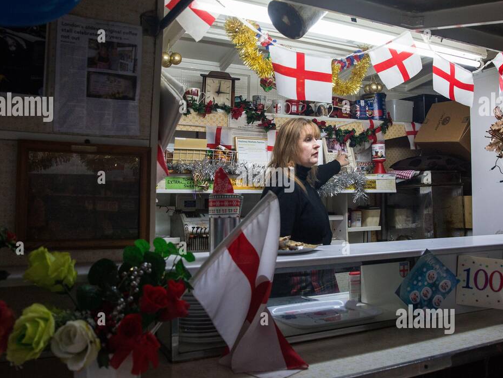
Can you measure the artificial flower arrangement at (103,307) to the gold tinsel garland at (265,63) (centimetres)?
163.2
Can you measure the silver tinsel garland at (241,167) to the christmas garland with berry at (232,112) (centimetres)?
33.8
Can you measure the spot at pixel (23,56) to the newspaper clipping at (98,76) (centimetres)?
18.7
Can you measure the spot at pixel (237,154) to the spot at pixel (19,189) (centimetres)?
206.8
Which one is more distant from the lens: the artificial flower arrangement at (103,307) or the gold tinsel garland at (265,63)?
gold tinsel garland
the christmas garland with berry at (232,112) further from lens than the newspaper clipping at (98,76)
yes
